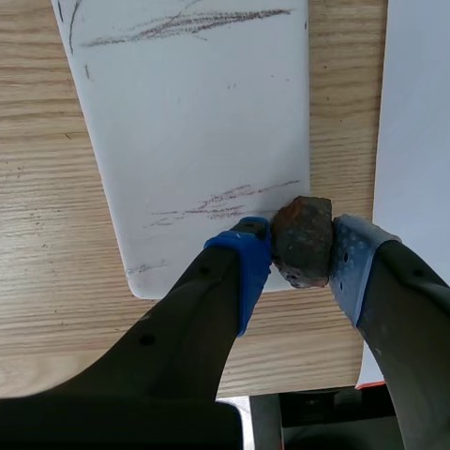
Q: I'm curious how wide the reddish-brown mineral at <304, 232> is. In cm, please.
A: approx. 2.1 cm
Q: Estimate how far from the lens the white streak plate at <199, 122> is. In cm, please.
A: approx. 9.7 cm
